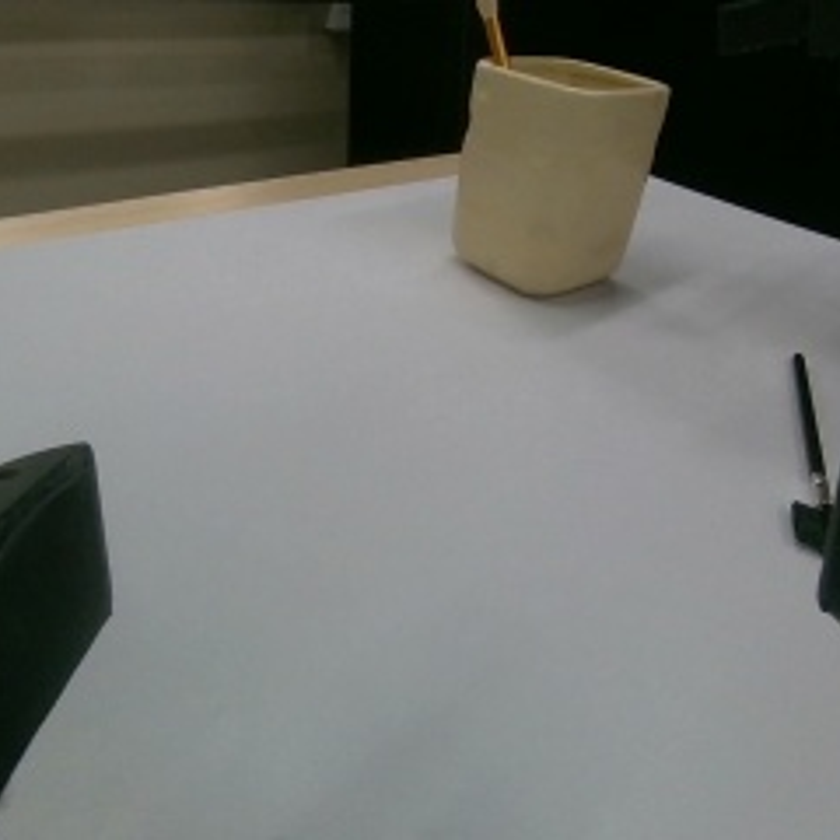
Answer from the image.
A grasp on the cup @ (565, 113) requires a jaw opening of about 9.8 cm.
